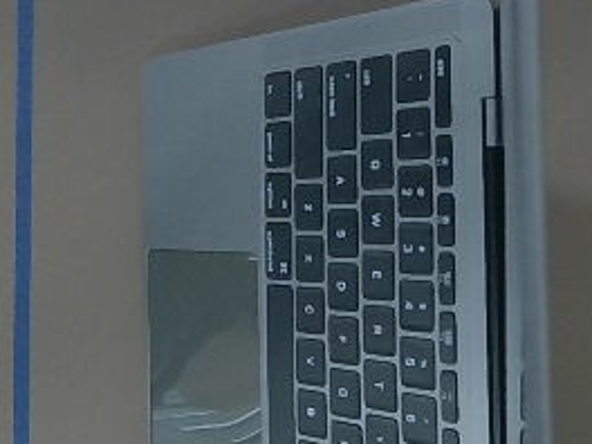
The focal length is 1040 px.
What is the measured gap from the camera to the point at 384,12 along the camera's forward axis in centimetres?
42.5

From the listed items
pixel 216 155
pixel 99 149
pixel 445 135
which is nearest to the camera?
pixel 445 135

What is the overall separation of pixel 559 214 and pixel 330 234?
9.8 centimetres

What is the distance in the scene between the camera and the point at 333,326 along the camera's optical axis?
43.5 cm

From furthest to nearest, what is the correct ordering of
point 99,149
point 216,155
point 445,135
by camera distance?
point 99,149, point 216,155, point 445,135

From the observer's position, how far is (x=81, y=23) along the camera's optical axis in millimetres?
520

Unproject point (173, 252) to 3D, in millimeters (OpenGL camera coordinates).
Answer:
(-54, -14, -489)

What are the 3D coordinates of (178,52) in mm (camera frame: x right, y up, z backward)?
(-53, 78, -490)

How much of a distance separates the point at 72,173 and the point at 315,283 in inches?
5.83

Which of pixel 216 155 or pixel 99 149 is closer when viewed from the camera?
pixel 216 155

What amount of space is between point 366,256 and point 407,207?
28mm

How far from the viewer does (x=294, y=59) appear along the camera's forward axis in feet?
1.479

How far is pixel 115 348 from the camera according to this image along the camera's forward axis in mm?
509

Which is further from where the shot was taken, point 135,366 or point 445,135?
point 135,366

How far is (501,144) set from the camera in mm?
391

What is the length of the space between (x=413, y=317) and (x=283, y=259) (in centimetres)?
6.9

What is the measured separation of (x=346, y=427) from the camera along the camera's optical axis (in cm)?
43.1

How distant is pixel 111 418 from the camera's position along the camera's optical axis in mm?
510

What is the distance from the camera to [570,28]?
0.390m

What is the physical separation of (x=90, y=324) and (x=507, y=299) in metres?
0.217

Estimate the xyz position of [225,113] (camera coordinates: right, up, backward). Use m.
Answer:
(-0.031, 0.048, -0.472)

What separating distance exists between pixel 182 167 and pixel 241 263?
2.17 inches
